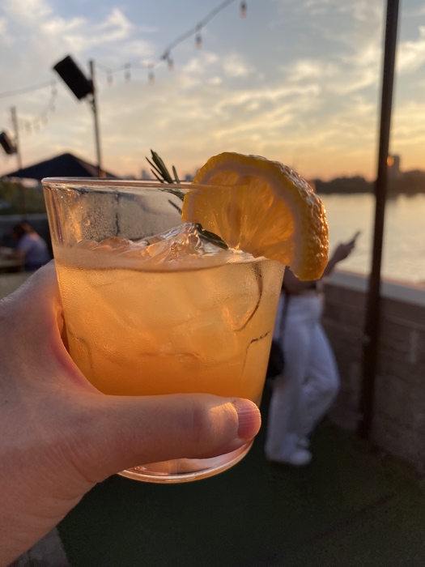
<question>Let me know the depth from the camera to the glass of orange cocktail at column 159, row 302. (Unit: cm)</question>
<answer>Approximately 20.2 centimeters.</answer>
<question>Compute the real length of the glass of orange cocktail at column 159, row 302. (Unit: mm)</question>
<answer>My estimate is 108 millimeters.</answer>
